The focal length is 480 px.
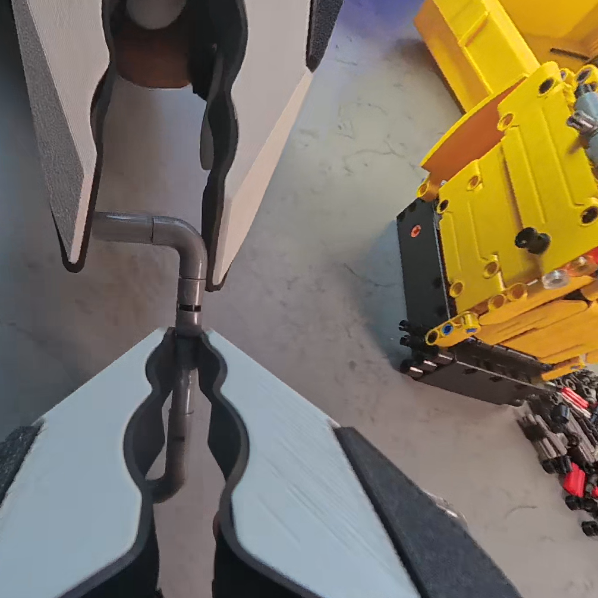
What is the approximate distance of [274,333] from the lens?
8.39 inches

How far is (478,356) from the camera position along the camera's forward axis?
0.787ft

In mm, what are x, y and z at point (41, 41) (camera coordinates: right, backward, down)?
(-62, -115, -60)

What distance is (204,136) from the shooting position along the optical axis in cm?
17.4

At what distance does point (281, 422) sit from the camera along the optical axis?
0.095 m

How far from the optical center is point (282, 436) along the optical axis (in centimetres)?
9.1

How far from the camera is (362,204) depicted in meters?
0.296

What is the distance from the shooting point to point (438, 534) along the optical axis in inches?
2.96

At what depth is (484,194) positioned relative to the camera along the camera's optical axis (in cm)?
24.1

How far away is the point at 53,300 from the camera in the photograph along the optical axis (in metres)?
0.162
